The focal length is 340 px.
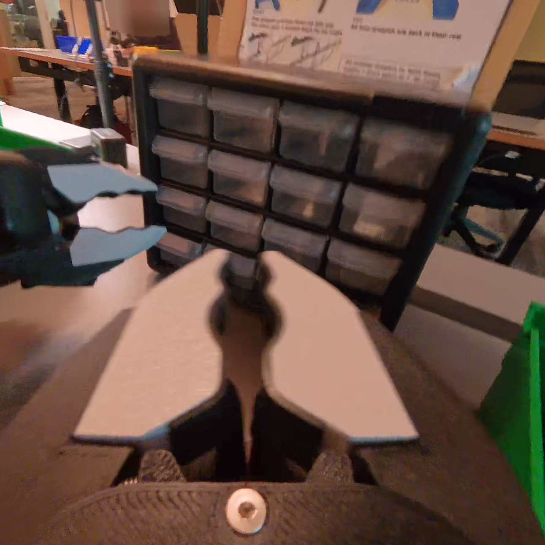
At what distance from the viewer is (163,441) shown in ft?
0.20

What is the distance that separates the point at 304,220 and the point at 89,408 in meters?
0.24

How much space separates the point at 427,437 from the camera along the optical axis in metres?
0.07

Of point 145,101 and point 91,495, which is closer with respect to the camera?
point 91,495

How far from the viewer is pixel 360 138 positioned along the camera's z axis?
240 millimetres

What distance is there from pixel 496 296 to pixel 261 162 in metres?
0.36

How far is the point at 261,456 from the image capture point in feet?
0.77

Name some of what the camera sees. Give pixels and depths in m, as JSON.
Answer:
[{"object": "cabinet", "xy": [424, 218], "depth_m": 0.243}]

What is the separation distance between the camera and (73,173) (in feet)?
0.78

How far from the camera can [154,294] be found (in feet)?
0.32

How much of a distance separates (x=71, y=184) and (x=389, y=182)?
22.9 centimetres

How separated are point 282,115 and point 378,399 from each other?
223 mm

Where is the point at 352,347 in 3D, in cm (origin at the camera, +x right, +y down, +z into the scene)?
(1.9, 1.8, 8.5)

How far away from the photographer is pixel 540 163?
1432 mm

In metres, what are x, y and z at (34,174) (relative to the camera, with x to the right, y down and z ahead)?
(-0.111, -0.046, 0.150)

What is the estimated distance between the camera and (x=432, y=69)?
367mm
